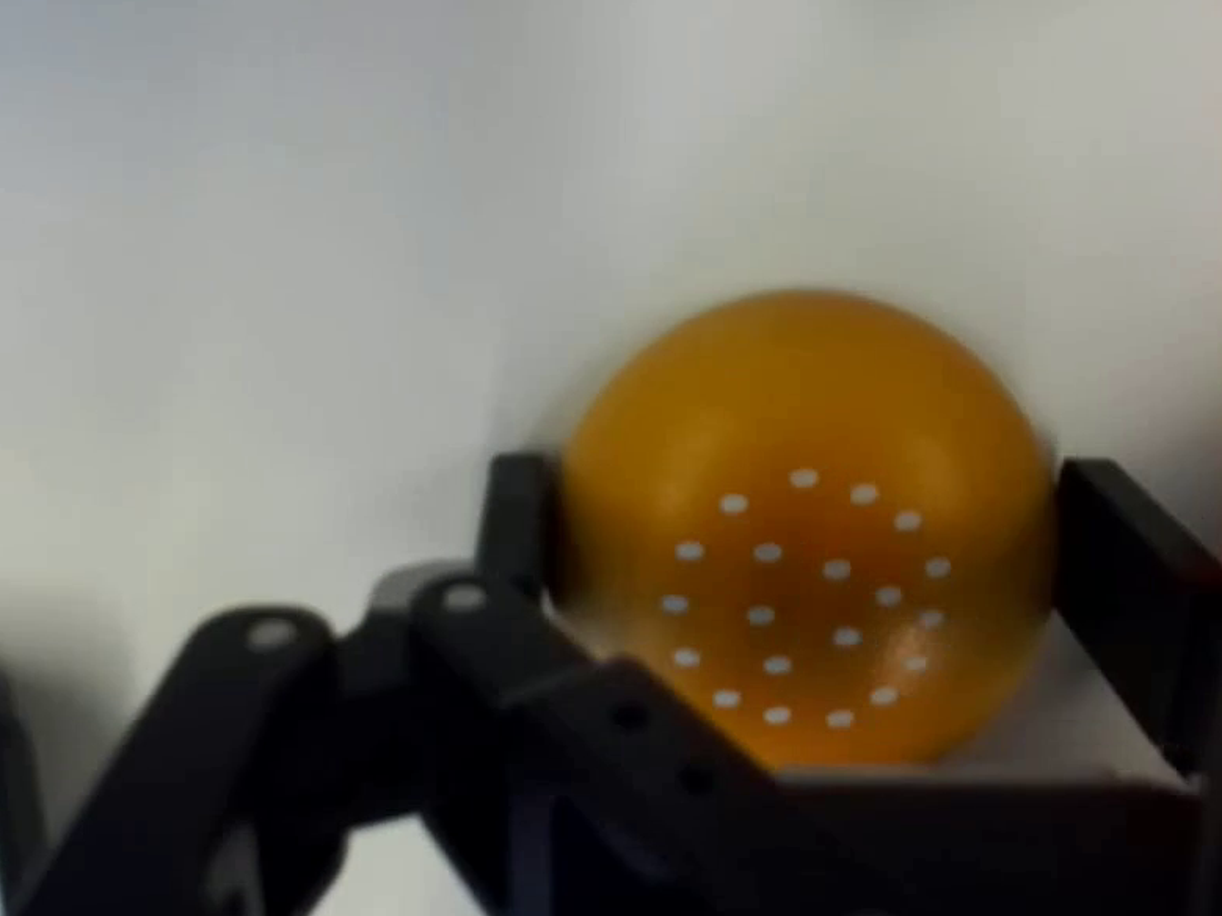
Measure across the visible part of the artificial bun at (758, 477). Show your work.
True span ≈ 7.0 cm
Opposite edges: (616, 371), (1022, 674)
Apparent span = √((1022 - 616)² + (674 - 371)²) = 507 px
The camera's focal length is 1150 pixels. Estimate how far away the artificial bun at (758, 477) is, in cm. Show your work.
Distance = focal length · true span / apparent span = 1150 · 7.0 / 507 = 15.9 cm
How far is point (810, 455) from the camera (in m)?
0.148
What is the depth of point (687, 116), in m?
0.158
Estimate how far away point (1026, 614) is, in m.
0.157
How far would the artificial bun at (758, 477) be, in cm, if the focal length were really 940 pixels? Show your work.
Distance = focal length · true span / apparent span = 940 · 7.0 / 507 = 13.0 cm
